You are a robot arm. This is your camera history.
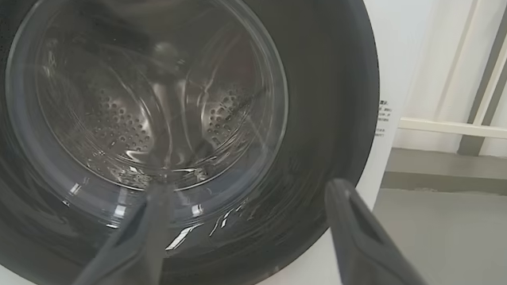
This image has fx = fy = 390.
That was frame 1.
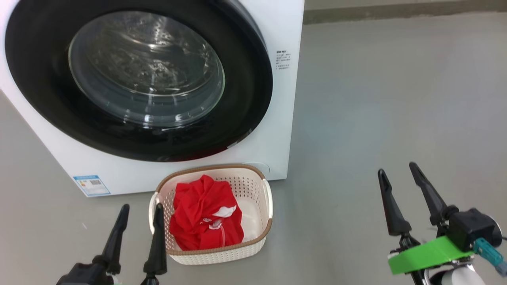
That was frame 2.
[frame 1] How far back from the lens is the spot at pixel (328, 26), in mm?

Around 375 millimetres.

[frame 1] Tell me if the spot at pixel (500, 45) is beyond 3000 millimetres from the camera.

No.

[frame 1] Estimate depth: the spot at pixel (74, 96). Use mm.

Around 443 millimetres.

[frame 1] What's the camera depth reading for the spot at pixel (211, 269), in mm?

Around 465 millimetres.

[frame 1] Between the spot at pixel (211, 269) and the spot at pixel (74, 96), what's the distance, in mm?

Around 261 millimetres.

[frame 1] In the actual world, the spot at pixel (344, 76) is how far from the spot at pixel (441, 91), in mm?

Around 1274 millimetres.

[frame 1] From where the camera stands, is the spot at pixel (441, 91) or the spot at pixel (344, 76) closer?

The spot at pixel (344, 76).

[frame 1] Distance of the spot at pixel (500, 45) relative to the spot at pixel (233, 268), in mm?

Around 1482 millimetres.

